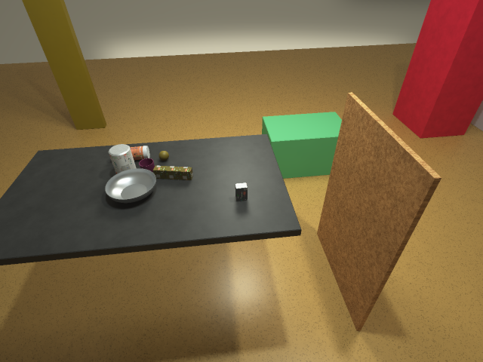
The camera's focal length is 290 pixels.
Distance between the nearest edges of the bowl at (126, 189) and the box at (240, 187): 0.274 m
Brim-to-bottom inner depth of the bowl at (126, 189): 0.040 m
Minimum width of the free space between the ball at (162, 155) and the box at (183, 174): 0.073 m
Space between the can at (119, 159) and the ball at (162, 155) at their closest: 0.096 m
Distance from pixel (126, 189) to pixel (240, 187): 0.412 m
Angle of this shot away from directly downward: 51°
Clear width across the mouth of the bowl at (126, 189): 0.165 m
